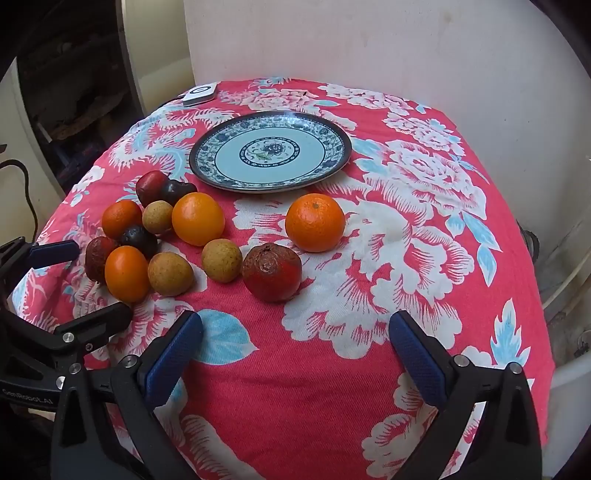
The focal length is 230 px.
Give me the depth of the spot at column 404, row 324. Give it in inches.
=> 3.6
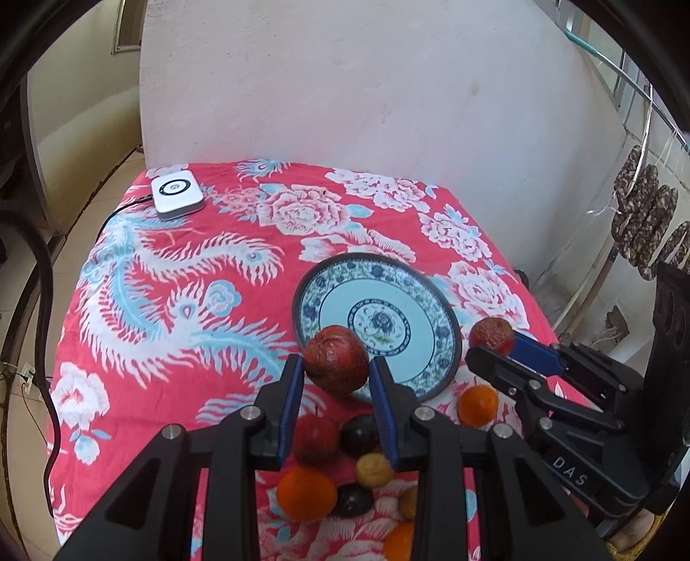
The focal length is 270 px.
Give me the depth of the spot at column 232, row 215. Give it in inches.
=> 10.8
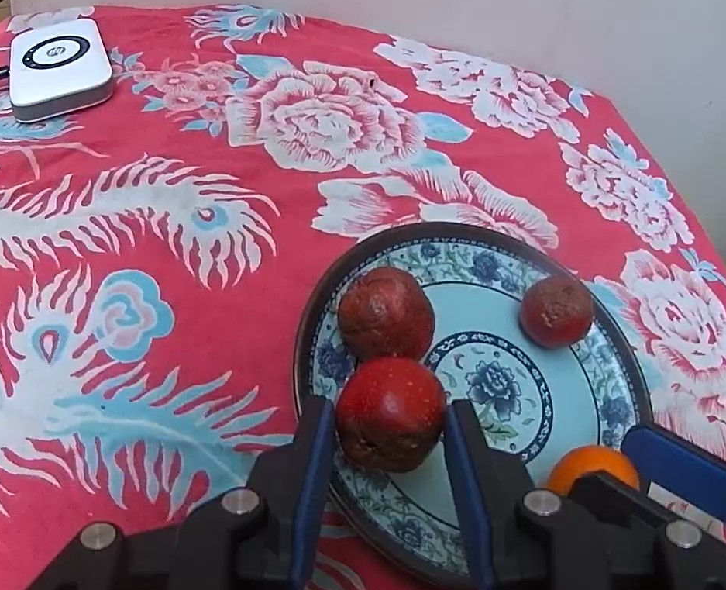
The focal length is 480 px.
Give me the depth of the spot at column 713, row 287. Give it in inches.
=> 10.8
